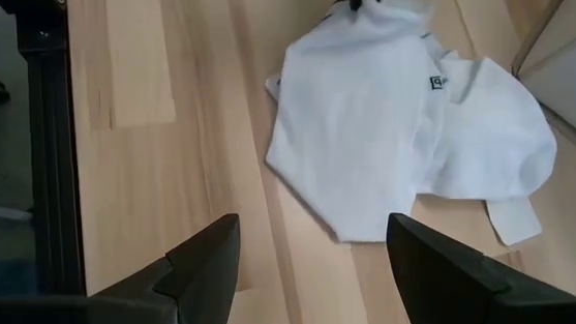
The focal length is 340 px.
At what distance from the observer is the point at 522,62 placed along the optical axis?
0.837ft

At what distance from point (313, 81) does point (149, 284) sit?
15.1cm

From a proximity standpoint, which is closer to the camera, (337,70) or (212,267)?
(212,267)

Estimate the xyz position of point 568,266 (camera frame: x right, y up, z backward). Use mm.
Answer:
(178, -66, -213)

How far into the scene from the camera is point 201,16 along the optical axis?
215 mm

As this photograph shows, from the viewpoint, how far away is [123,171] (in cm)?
17.7

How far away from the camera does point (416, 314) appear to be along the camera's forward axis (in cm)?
8.6

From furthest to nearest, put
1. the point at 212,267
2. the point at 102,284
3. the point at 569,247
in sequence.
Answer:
the point at 569,247
the point at 102,284
the point at 212,267

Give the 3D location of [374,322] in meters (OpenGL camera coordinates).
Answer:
(0.047, -0.087, -0.180)

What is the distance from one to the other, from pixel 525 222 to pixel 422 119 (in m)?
0.10

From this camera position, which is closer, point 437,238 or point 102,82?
point 437,238

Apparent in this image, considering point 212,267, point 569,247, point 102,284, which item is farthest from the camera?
point 569,247

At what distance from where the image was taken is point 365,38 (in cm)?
18.6

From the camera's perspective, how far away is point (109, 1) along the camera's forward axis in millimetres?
204

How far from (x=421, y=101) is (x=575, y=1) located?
0.594 ft

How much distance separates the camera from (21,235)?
0.86m

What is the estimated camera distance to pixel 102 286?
0.16 meters

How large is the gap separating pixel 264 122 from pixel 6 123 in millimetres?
1075

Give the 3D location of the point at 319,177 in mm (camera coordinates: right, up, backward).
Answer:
(17, -9, -185)

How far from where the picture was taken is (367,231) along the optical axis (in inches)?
7.17

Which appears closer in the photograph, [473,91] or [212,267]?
[212,267]

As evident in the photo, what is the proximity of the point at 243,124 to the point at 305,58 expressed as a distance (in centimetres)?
5.2

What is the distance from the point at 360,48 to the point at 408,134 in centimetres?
5.4
